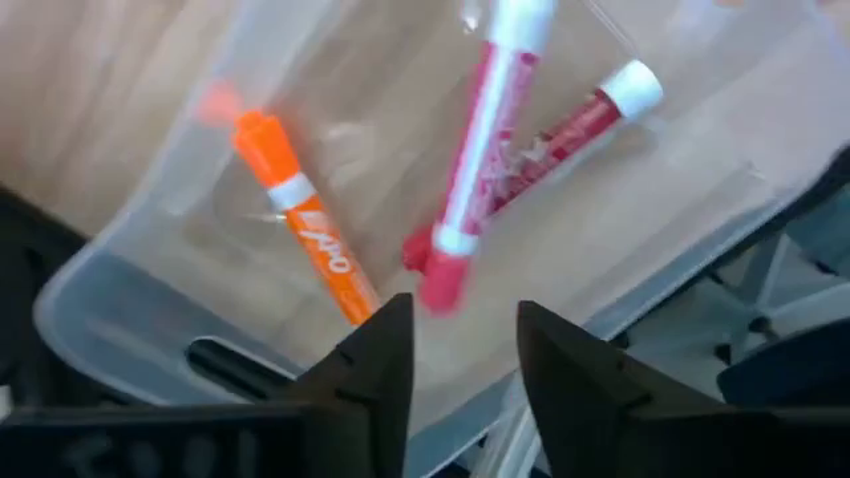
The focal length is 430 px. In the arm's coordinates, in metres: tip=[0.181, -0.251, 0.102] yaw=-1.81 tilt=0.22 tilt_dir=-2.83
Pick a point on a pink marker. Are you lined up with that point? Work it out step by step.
Pink marker: at (477, 148)
Spot straight below the gripper: (428, 180)
Error right in the picture ≈ 0.015 m
Error up in the picture ≈ 0.021 m
Picture right, in the arm's axes = (cos(yaw), sin(yaw)) = (cos(-1.81), sin(-1.81)) = (-0.237, -0.972)
Picture up, in the arm's axes = (-sin(yaw), cos(yaw)) = (0.972, -0.237)
Move = error right * picture right + error up * picture up = 0.015 * (-0.237, -0.972) + 0.021 * (0.972, -0.237) = (0.017, -0.020) m
New position = tip + move = (0.181, -0.251) + (0.017, -0.020) = (0.198, -0.271) m
Distance to move = sqrt(0.017^2 + (-0.020)^2) = 0.026 m
Lined up (within 0.02 m)? 0.026 >= 0.02, so no
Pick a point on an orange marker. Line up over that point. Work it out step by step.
Orange marker: at (303, 226)
Spot straight below the gripper: (428, 180)
Error right in the picture ≈ -0.053 m
Error up in the picture ≈ -0.011 m
Picture right, in the arm's axes = (cos(yaw), sin(yaw)) = (cos(-1.81), sin(-1.81)) = (-0.237, -0.972)
Picture up, in the arm's axes = (-sin(yaw), cos(yaw)) = (0.972, -0.237)
Move = error right * picture right + error up * picture up = -0.053 * (-0.237, -0.972) + (-0.011) * (0.972, -0.237) = (0.002, 0.054) m
New position = tip + move = (0.181, -0.251) + (0.002, 0.054) = (0.183, -0.197) m
Distance to move = sqrt(0.002^2 + 0.054^2) = 0.054 m
Already lined up (within 0.02 m)? 0.054 >= 0.02, so no
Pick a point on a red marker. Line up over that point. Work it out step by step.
Red marker: at (571, 126)
Spot straight below the gripper: (428, 180)
Error right in the picture ≈ 0.054 m
Error up in the picture ≈ 0.027 m
Picture right, in the arm's axes = (cos(yaw), sin(yaw)) = (cos(-1.81), sin(-1.81)) = (-0.237, -0.972)
Picture up, in the arm's axes = (-sin(yaw), cos(yaw)) = (0.972, -0.237)
Move = error right * picture right + error up * picture up = 0.054 * (-0.237, -0.972) + 0.027 * (0.972, -0.237) = (0.013, -0.059) m
New position = tip + move = (0.181, -0.251) + (0.013, -0.059) = (0.194, -0.310) m
Distance to move = sqrt(0.013^2 + (-0.059)^2) = 0.060 m
Already lined up (within 0.02 m)? 0.060 >= 0.02, so no
